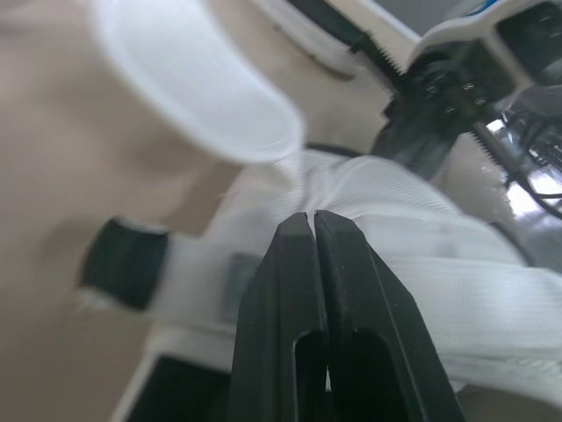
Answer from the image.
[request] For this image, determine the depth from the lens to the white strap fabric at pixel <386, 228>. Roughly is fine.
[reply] From the viewpoint of this photo, the white strap fabric at pixel <386, 228> is 10 centimeters away.
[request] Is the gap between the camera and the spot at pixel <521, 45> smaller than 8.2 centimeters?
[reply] No.
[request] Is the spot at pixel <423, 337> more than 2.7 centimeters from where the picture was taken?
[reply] Yes.
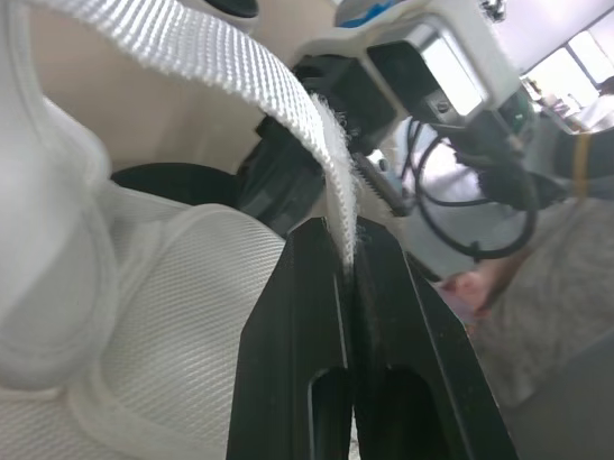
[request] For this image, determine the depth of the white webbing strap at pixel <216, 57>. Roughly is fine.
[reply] From the viewpoint of this photo, the white webbing strap at pixel <216, 57> is 7 centimeters away.
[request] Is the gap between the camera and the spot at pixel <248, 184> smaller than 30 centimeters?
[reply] Yes.
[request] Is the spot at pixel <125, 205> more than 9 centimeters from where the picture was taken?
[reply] Yes.
